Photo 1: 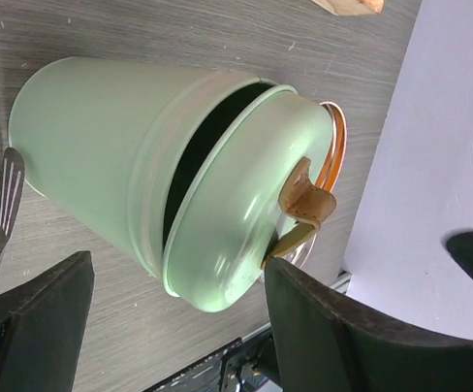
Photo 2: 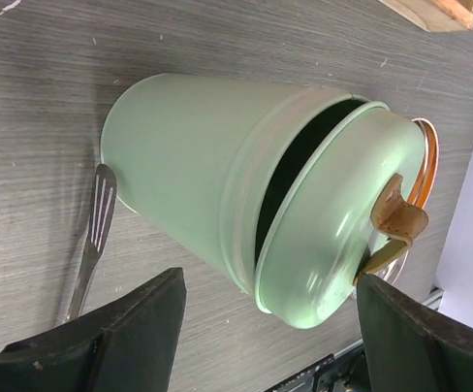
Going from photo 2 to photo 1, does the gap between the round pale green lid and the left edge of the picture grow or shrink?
shrink
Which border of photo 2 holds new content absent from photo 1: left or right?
left
